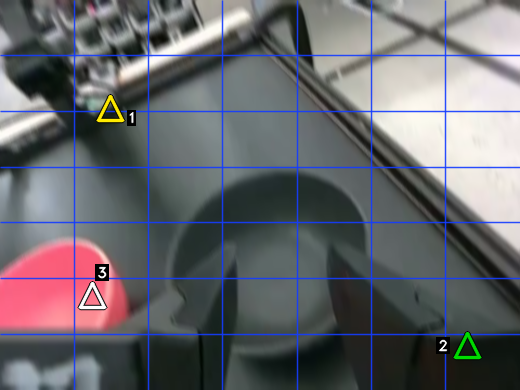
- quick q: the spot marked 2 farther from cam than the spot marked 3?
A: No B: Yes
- A: No
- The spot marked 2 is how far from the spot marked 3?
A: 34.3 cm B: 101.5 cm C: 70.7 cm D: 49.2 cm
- A: 34.3 cm
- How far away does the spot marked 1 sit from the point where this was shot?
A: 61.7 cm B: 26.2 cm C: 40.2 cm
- A: 61.7 cm
